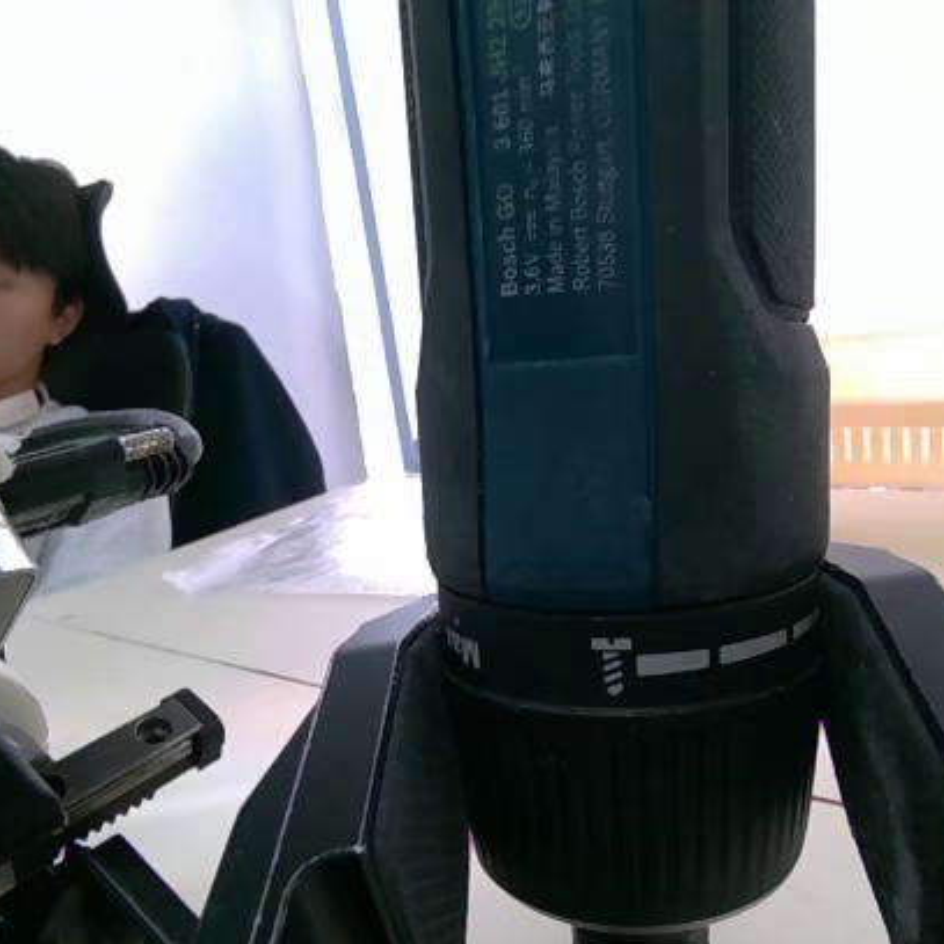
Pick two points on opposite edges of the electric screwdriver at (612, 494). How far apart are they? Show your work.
Physical span: about 3.5 cm
Edge pixels: (425, 502), (826, 487)
Span in the image = sqrt((826 - 425)^2 + (502 - 487)^2) = 401 px
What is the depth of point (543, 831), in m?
0.083
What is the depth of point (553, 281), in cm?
7.0
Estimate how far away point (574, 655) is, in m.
0.075
